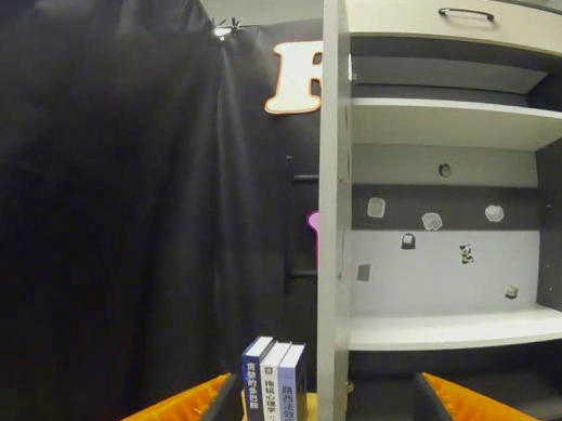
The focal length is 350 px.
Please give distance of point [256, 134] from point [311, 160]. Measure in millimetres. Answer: 189 mm
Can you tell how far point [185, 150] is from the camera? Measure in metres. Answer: 0.863 m
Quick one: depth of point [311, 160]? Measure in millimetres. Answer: 951 mm
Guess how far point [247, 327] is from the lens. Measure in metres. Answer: 0.930 m
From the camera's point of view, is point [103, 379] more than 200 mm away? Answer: Yes
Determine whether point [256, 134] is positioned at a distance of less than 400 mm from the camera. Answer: No
